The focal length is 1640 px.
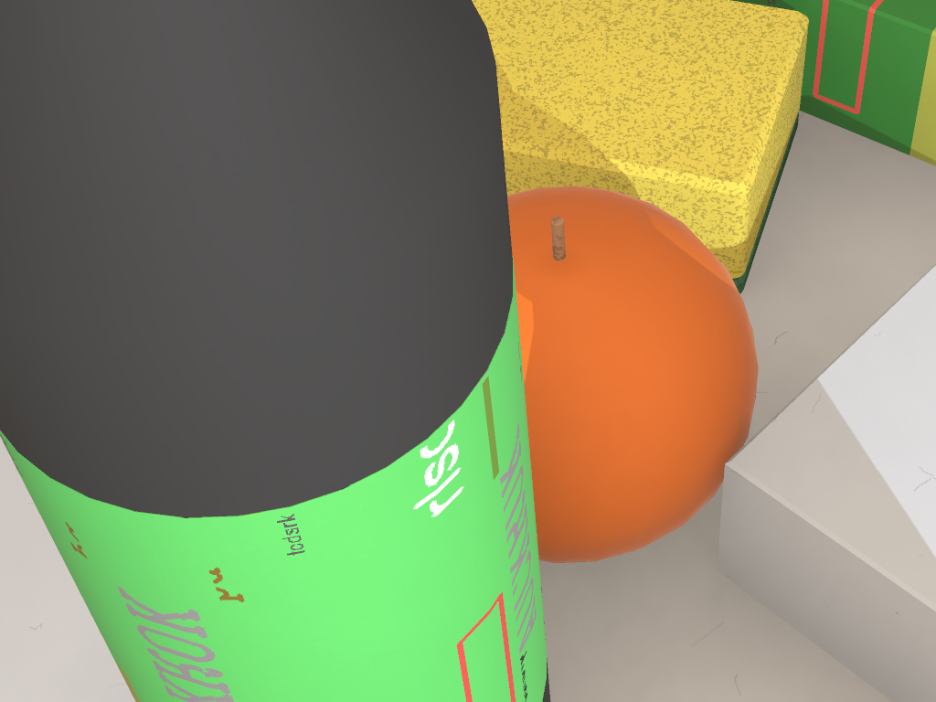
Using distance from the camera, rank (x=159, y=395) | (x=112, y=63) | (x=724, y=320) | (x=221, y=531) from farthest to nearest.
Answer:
(x=724, y=320) > (x=221, y=531) > (x=159, y=395) > (x=112, y=63)

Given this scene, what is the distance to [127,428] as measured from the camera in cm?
19.1

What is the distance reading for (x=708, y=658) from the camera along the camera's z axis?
353 mm

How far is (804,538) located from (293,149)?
0.188 metres

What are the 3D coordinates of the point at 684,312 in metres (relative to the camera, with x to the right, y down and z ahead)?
(0.043, -0.008, 0.325)

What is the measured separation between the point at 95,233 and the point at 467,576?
0.091 metres

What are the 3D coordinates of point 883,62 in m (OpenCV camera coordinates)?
(0.108, -0.075, 0.425)

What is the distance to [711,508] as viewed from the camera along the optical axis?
377 millimetres

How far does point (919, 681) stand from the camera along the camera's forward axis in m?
0.329

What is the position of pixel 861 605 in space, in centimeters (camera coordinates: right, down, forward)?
(7.9, 5.1, 32.8)

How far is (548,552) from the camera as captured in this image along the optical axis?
0.339m

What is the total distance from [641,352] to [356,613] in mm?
109

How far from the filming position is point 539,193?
1.138 feet

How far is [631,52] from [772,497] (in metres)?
0.140

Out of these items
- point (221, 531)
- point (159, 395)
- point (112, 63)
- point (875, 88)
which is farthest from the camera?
point (875, 88)

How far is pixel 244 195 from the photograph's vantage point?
0.562ft

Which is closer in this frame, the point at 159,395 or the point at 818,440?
the point at 159,395

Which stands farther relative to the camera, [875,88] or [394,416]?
[875,88]

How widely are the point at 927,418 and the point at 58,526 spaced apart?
0.187 metres

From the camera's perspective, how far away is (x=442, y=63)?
7.30 inches

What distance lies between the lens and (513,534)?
25.1 centimetres

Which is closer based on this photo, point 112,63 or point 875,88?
point 112,63

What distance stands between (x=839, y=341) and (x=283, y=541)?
228 millimetres
